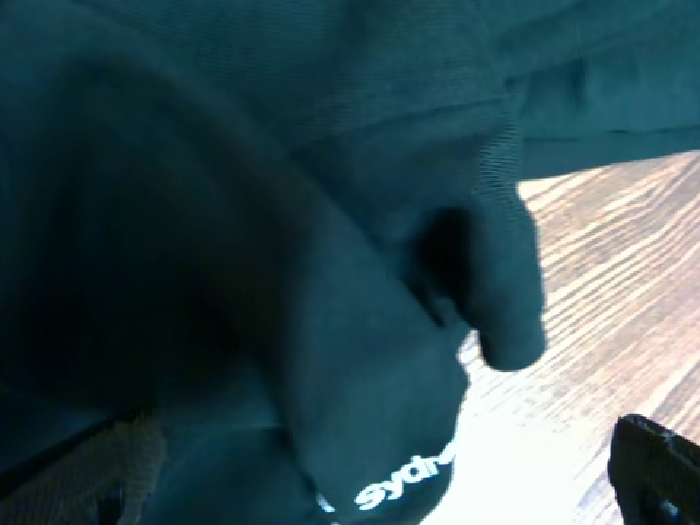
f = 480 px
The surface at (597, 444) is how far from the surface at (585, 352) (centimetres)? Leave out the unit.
4.6
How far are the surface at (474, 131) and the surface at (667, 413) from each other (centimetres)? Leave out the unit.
19.5
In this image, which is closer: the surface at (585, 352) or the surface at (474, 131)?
surface at (474, 131)
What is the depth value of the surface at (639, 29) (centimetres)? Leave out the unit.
18.0
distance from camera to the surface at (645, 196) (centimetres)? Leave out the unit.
19.8
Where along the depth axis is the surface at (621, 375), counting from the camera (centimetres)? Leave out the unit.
20.6
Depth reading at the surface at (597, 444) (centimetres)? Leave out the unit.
20.6
